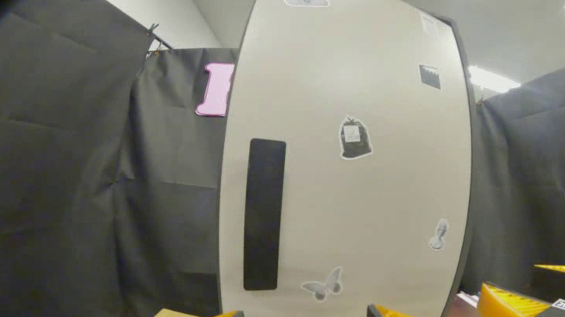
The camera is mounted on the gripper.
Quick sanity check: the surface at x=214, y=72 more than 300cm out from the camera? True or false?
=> False
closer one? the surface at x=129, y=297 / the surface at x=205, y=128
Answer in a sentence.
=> In the depth comparison of the surface at x=129, y=297 and the surface at x=205, y=128, the closer one is the surface at x=129, y=297.
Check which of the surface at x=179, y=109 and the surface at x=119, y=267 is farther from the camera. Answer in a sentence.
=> In this photo, of the surface at x=179, y=109 and the surface at x=119, y=267, the more distant one is the surface at x=179, y=109.
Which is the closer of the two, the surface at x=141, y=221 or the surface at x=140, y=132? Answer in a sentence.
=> Comparing the surface at x=141, y=221 and the surface at x=140, y=132, the smaller distance from the camera belongs to the surface at x=141, y=221.
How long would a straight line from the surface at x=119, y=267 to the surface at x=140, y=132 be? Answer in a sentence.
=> Measured in 3D, the distance from the surface at x=119, y=267 to the surface at x=140, y=132 is 66.0cm.
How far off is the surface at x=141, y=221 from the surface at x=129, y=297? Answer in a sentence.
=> Measured in 3D, the distance from the surface at x=129, y=297 to the surface at x=141, y=221 is 36.1cm.
